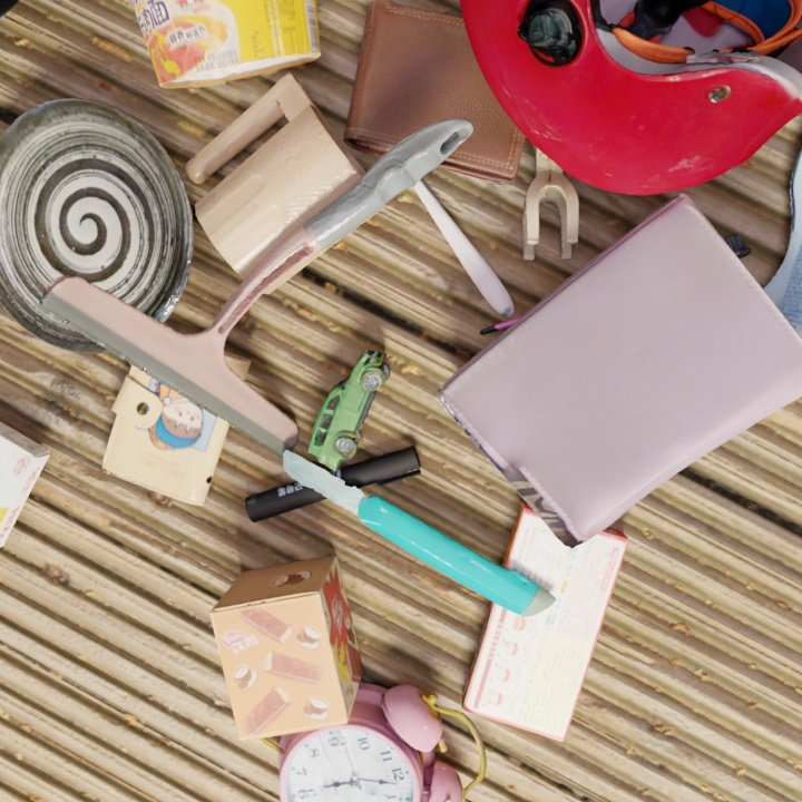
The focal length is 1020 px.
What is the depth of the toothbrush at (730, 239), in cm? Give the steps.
Edge pixels: (483, 328), (750, 247)
Real size across the line of sight ~ 19.2 cm
Apparent size = sqrt((750 - 483)**2 + (328 - 247)**2) = 279 px
Depth = focal length * real size / apparent size = 1020 * 19.2 / 279 = 70.2 cm
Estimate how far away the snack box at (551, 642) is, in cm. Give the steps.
Edge pixels: (601, 531), (538, 735)
Real size across the line of sight ~ 15.3 cm
Apparent size = sqrt((601 - 538)**2 + (735 - 531)**2) = 214 px
Depth = focal length * real size / apparent size = 1020 * 15.3 / 214 = 72.9 cm
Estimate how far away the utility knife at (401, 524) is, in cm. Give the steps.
Edge pixels: (284, 465), (547, 608)
Real size across the line of sight ~ 21.1 cm
Apparent size = sqrt((547 - 284)**2 + (608 - 465)**2) = 299 px
Depth = focal length * real size / apparent size = 1020 * 21.1 / 299 = 72.0 cm
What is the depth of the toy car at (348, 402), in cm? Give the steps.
Edge pixels: (373, 350), (323, 466)
Real size across the line of sight ~ 8.9 cm
Apparent size = sqrt((373 - 323)**2 + (466 - 350)**2) = 126 px
Depth = focal length * real size / apparent size = 1020 * 8.9 / 126 = 72.0 cm
